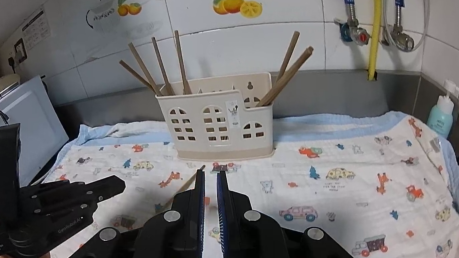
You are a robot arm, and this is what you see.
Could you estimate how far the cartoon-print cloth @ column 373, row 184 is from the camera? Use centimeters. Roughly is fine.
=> 25 cm.
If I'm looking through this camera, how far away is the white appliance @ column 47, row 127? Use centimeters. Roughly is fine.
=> 49 cm.
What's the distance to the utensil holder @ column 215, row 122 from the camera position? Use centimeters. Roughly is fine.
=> 35 cm.
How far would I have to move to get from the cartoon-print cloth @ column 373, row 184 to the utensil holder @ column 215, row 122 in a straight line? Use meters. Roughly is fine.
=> 0.30 m.
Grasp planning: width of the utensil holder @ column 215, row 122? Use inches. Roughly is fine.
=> 7 in.
